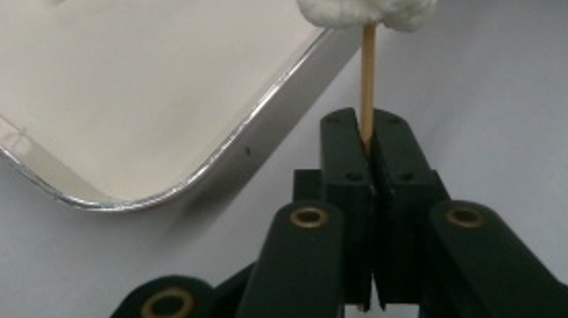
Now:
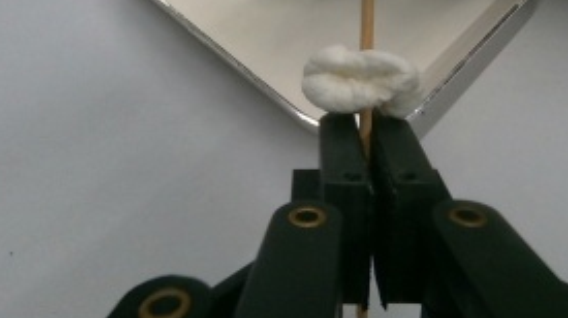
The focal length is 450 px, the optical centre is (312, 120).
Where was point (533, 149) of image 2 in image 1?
hidden
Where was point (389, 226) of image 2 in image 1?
on the gripper
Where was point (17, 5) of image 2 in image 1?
out of view
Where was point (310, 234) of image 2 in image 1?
on the gripper
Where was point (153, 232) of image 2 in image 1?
out of view
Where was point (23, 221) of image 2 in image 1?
out of view
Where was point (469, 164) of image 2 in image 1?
hidden
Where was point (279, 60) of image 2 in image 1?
[74, 113]
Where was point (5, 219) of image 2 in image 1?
out of view
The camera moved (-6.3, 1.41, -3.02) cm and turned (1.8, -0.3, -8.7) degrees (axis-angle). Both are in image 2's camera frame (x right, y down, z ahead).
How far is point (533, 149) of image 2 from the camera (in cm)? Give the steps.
Same point in image 1: hidden, so can't triangulate
Depth ≈ 16.8 cm
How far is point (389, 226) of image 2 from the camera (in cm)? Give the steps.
Same point in image 1: it moves with the camera, so can't triangulate
Depth ≈ 7.4 cm
